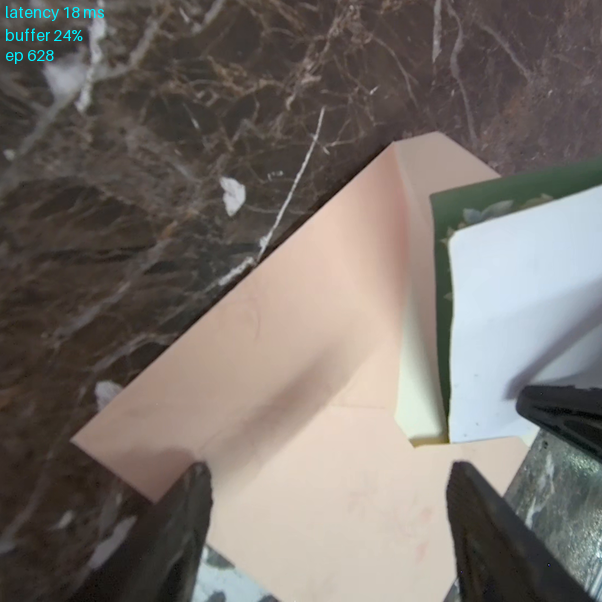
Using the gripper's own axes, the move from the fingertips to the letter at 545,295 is 7 centimetres right, 3 centimetres up and 4 centimetres forward.
